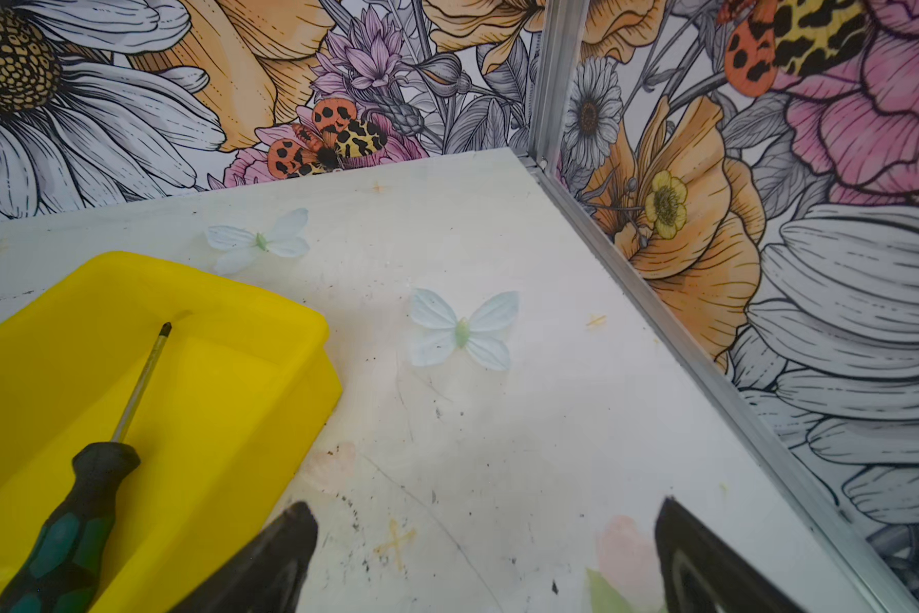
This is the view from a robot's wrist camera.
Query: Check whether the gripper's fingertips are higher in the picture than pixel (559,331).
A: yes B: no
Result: B
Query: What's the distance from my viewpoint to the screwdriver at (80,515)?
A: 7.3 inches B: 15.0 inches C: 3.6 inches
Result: A
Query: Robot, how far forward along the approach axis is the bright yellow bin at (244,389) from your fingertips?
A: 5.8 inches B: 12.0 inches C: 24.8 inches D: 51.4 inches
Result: A
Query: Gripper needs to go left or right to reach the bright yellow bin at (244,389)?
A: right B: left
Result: B
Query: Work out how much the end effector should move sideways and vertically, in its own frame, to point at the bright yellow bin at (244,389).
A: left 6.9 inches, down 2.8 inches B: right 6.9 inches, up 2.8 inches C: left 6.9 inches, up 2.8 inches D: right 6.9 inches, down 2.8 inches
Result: A
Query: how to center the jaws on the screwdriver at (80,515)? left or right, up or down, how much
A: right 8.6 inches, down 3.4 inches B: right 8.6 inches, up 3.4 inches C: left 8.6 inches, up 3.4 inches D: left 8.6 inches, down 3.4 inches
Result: D
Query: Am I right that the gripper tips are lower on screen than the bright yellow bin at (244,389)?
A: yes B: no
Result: A
